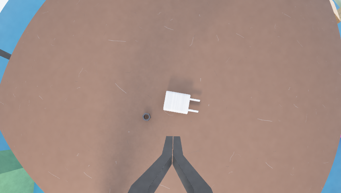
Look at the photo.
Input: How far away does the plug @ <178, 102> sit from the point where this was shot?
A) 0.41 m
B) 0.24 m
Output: B
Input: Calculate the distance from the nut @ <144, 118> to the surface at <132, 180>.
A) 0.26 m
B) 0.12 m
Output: B
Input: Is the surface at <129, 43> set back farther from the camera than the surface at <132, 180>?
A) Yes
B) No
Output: A
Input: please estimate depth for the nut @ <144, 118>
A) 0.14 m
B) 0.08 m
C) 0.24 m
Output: C
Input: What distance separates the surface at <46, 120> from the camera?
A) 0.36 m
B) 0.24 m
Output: B
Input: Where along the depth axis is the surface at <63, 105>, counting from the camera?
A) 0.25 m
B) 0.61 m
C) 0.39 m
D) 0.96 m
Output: A
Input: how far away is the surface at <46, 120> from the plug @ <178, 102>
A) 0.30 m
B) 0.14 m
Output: A
